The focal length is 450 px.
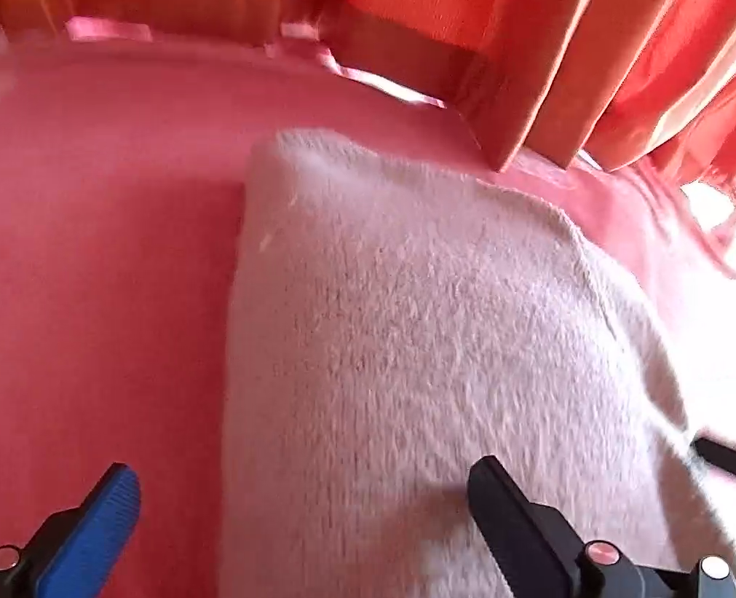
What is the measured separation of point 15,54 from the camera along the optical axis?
0.936ft

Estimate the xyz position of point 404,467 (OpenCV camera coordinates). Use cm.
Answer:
(1.1, 4.5, 11.5)

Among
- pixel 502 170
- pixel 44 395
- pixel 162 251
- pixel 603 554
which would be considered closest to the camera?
pixel 603 554

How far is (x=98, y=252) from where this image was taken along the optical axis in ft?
0.643

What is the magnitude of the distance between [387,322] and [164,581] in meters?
0.118

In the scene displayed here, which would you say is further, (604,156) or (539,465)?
(604,156)

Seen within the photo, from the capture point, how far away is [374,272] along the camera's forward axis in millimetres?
154

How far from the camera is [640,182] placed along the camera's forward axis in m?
0.593

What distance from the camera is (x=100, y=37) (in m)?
0.325

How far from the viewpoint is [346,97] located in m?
0.392

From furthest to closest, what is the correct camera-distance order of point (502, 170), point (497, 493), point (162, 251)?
point (502, 170), point (162, 251), point (497, 493)

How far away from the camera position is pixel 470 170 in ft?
1.296

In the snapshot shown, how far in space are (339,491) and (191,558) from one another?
0.231 ft

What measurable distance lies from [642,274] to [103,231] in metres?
0.485

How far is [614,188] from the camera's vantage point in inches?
20.90

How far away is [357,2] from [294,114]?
0.158m

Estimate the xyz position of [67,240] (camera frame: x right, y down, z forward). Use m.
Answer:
(-0.152, -0.034, 0.193)

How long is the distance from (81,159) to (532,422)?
0.918 feet

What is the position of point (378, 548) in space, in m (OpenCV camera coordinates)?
(0.004, 0.061, 0.100)

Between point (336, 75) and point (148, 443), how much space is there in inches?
15.24

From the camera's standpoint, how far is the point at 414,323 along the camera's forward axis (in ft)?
0.476

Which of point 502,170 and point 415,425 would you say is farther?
point 502,170

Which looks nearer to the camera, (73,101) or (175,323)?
(175,323)
